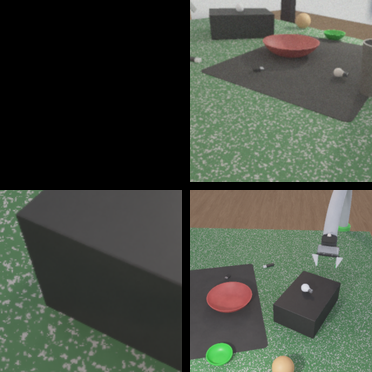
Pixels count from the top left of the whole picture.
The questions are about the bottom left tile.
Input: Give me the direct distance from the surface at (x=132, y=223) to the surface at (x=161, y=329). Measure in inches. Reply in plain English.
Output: About 2.4 inches.
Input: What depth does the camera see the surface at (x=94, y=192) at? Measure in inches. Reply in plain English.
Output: I'd estimate 6.5 inches.
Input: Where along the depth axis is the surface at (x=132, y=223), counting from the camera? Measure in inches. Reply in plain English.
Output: About 5.9 inches.
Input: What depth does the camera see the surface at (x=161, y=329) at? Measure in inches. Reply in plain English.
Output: 6.4 inches, roughly.
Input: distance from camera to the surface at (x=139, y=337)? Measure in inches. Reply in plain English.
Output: 7.3 inches, roughly.
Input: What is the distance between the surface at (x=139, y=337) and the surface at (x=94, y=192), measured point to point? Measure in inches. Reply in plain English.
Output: That's roughly 3.6 inches.
